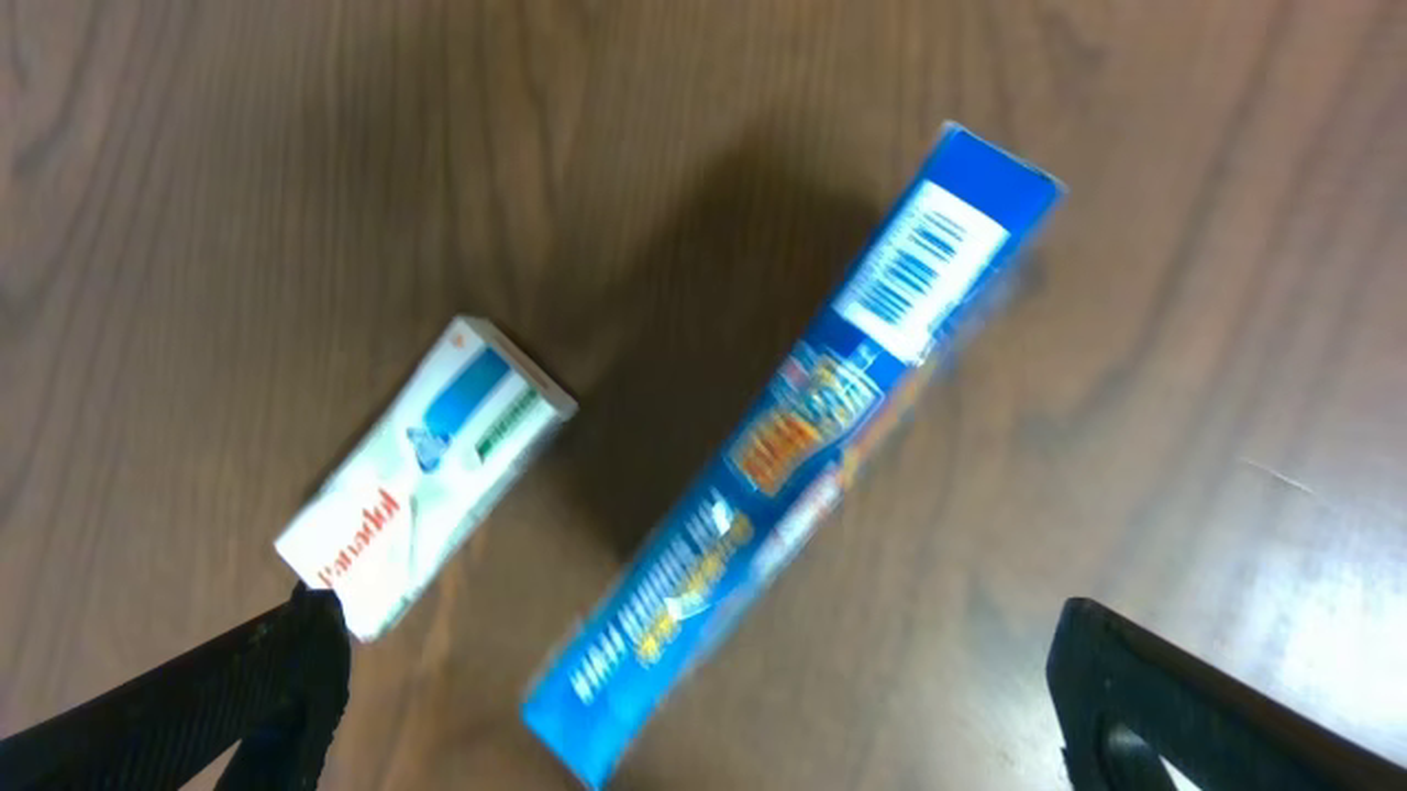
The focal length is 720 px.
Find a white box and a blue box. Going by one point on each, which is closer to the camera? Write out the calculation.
White box: pixel (429, 473), depth ≈ 26.0 cm
Blue box: pixel (801, 453), depth ≈ 15.3 cm
Compare the depths: 15.3 < 26.0
Closer to the camera: blue box
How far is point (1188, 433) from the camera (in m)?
0.231
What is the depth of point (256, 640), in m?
0.077
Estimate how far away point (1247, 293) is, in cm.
22.8
